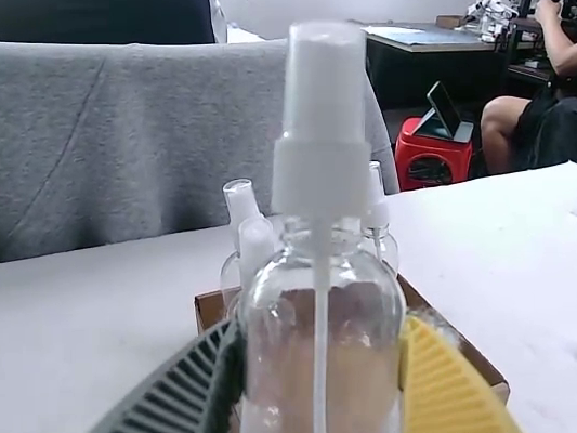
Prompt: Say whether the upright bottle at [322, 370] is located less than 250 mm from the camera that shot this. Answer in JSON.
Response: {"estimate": true}

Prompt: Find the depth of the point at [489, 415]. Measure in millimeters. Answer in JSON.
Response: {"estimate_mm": 86}

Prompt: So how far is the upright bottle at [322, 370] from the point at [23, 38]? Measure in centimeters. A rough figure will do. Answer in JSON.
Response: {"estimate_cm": 88}

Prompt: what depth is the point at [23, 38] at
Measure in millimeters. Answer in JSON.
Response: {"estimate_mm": 806}

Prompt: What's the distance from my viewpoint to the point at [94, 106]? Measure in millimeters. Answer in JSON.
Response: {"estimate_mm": 455}

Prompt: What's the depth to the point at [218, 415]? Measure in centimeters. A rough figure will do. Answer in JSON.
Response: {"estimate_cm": 9}

